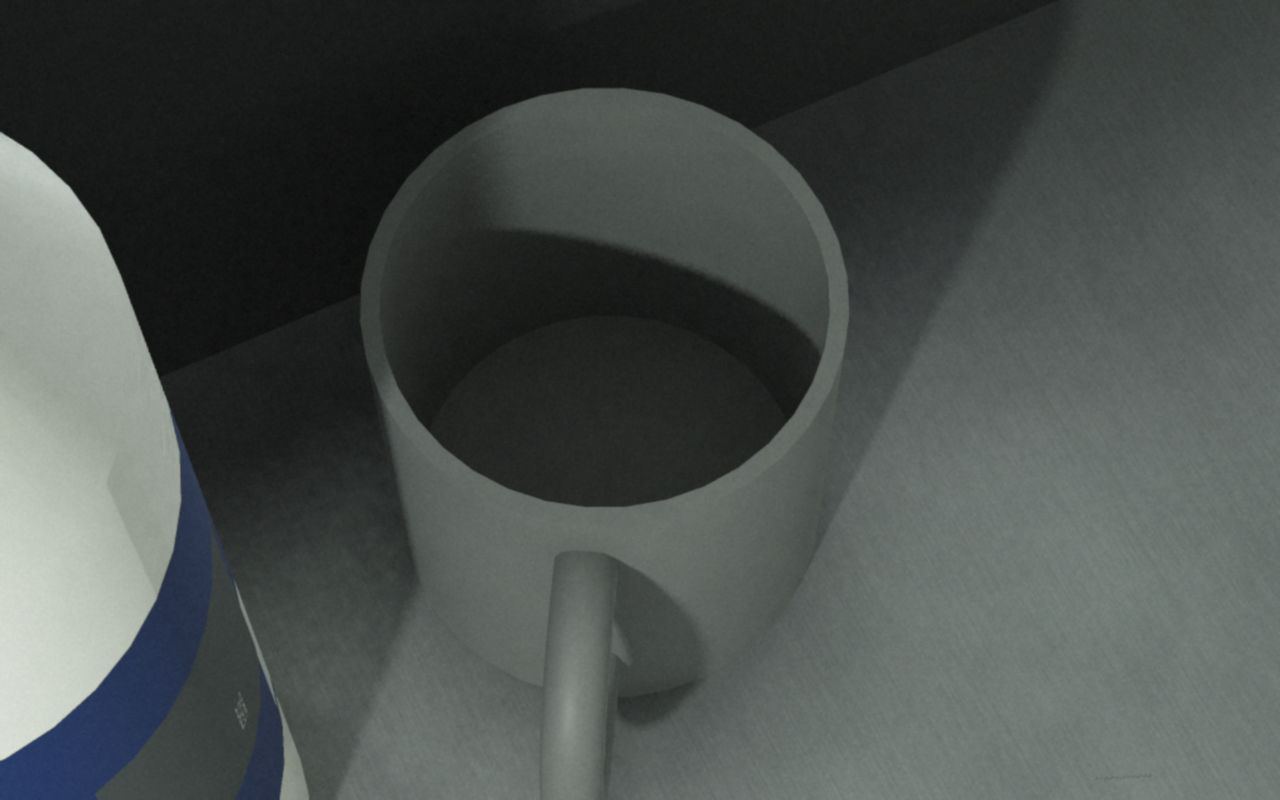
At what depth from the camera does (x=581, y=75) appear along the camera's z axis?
494 mm

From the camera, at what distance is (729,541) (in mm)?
441

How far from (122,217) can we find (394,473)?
6.2 centimetres

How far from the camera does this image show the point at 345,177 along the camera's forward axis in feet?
1.600

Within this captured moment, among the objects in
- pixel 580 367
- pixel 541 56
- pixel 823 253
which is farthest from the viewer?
pixel 580 367

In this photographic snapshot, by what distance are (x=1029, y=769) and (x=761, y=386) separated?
0.085 m

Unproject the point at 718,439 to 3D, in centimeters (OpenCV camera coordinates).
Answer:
(1.4, 0.7, 51.0)

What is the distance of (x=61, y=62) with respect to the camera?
421mm

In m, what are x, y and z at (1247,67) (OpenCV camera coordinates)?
(0.119, -0.065, 0.547)

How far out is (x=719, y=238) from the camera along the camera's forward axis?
480 mm

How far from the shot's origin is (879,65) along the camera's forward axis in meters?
0.543

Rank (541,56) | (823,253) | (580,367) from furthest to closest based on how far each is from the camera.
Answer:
(580,367)
(541,56)
(823,253)

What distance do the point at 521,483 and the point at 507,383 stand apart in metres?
0.020

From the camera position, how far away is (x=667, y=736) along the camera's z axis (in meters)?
0.491

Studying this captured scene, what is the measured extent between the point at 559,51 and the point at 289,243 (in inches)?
2.37

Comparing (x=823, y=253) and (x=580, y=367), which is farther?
(x=580, y=367)

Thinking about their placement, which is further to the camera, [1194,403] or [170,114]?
[1194,403]

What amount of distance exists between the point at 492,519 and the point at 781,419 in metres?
0.097

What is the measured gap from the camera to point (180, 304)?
0.500 m

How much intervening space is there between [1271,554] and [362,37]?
188 mm

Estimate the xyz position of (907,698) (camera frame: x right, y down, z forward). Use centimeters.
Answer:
(4.7, 5.3, 49.4)

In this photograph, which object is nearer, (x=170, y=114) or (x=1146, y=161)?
(x=170, y=114)

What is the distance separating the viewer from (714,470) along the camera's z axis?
508 millimetres
